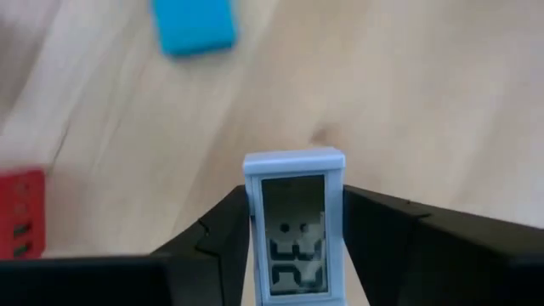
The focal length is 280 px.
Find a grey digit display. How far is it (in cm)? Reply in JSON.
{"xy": [293, 195], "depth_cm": 9.7}
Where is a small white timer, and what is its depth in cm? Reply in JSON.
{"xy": [293, 178], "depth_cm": 9.5}
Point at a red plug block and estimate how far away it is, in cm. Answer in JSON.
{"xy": [23, 183], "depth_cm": 12.6}
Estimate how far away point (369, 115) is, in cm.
15.8
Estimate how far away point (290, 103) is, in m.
0.152
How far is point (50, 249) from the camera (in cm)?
14.2
